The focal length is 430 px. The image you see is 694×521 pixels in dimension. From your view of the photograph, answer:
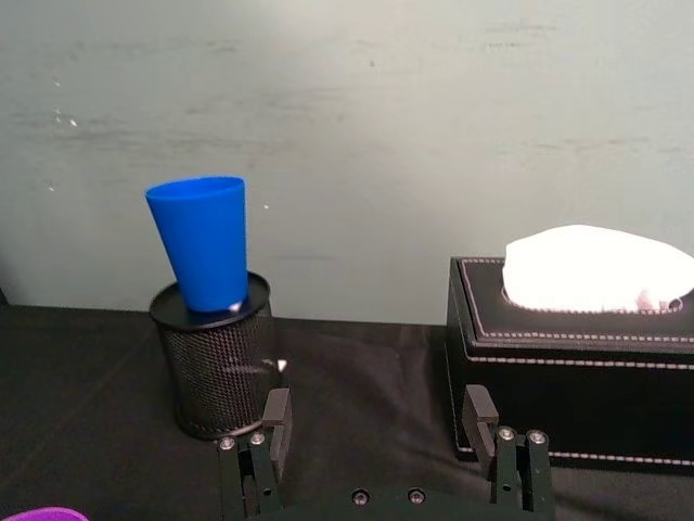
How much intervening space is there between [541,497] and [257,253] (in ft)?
2.17

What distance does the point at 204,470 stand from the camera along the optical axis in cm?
28.4

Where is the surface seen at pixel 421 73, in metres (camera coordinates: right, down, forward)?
(0.102, -0.255, 0.577)

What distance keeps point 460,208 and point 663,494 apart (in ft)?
1.46

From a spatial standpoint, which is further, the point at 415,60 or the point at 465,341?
the point at 415,60

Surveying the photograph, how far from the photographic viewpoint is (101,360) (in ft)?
1.32

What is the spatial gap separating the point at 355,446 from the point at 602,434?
0.520 ft

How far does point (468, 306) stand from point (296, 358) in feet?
0.58

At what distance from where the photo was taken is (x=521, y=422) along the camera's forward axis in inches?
10.47

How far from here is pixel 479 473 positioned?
27.3 centimetres

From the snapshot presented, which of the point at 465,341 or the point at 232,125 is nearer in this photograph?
the point at 465,341

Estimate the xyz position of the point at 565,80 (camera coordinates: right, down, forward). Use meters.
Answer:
(0.285, -0.234, 0.550)

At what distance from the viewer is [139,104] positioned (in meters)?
0.67

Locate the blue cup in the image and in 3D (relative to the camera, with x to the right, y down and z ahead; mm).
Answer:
[205,241], at (-87, -12, 264)

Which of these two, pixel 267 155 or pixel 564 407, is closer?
pixel 564 407

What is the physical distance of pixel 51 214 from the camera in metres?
0.79

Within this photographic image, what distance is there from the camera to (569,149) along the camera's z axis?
0.58 m

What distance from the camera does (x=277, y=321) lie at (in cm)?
45.0
